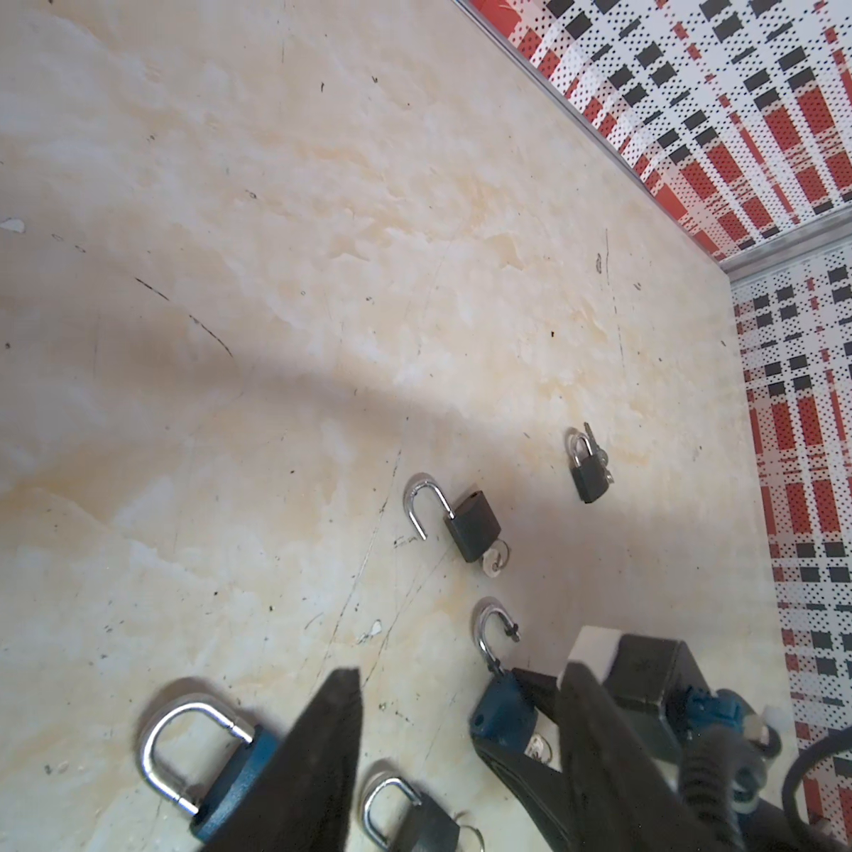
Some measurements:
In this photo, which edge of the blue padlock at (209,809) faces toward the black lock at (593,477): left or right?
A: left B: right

B

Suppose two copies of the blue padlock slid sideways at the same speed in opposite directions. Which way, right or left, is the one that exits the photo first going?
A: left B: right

A

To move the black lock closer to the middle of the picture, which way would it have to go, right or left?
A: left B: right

A

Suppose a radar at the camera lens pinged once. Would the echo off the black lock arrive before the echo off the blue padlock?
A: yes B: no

B

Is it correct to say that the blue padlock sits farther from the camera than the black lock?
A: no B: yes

A

